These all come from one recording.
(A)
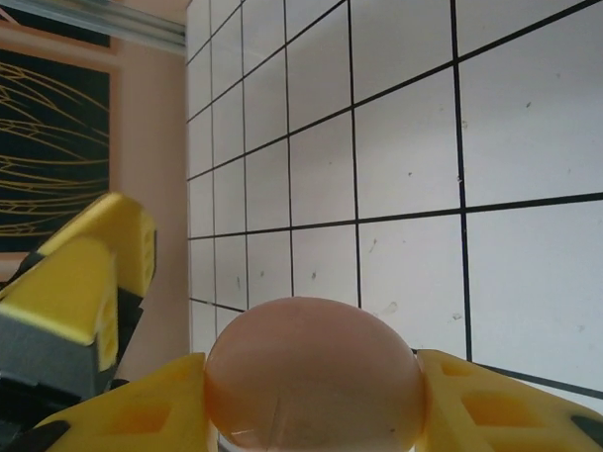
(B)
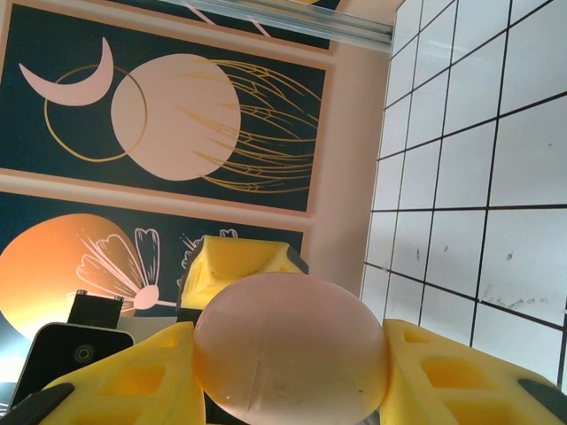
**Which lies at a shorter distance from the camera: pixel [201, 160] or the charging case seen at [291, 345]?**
the charging case seen at [291, 345]

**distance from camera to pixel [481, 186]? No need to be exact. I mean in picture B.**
39 centimeters

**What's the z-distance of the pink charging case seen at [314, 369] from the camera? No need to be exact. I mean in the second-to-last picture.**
7 centimeters

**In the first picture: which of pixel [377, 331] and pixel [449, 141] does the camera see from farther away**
pixel [449, 141]

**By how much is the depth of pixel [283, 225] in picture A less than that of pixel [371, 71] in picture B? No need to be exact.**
33 centimeters

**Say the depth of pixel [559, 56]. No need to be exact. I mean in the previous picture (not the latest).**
21 centimeters

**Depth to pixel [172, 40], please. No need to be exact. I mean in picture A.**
74 centimeters

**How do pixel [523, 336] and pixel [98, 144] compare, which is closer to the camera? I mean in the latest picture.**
pixel [523, 336]

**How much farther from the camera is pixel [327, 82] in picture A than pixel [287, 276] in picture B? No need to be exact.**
29 centimeters

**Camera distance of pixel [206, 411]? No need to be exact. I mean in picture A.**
8 centimeters

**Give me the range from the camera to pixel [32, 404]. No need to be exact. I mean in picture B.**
6 centimeters

